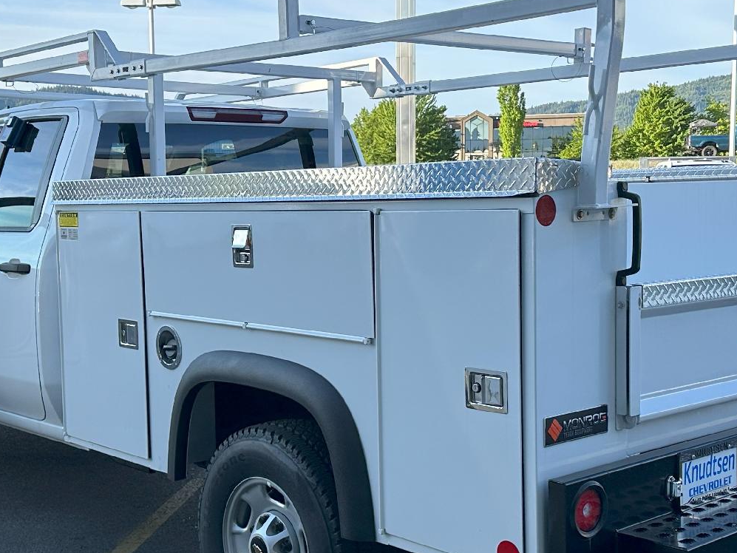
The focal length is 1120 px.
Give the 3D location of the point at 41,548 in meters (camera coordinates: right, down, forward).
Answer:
(-1.55, 1.29, 5.23)

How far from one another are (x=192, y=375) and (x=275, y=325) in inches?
19.5

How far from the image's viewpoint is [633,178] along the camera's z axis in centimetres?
354

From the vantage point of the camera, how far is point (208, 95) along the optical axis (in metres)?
6.45

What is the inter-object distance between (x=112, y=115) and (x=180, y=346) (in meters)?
1.57

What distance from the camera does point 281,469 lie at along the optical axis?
3707mm

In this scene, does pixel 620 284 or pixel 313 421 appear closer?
pixel 620 284

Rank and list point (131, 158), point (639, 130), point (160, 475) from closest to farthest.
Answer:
point (131, 158)
point (160, 475)
point (639, 130)

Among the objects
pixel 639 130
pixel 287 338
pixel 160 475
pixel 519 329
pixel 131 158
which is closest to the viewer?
pixel 519 329

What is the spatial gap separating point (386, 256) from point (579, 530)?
0.96m

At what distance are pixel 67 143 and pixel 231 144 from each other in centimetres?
96

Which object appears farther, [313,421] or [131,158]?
[131,158]

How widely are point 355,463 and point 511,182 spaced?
1.04 meters

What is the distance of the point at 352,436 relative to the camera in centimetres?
349

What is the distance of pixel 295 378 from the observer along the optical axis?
3651 mm

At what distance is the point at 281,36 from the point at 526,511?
1944 millimetres

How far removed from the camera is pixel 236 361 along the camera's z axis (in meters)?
3.87

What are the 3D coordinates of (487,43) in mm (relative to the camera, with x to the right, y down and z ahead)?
(508, -999, 4860)

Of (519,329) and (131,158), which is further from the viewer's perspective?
(131,158)

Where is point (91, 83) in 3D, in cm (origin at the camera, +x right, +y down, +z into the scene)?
(-133, -93, 536)

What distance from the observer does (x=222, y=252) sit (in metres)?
3.97

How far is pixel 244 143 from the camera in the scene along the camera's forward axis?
19.4 ft

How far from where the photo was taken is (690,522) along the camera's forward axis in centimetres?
328
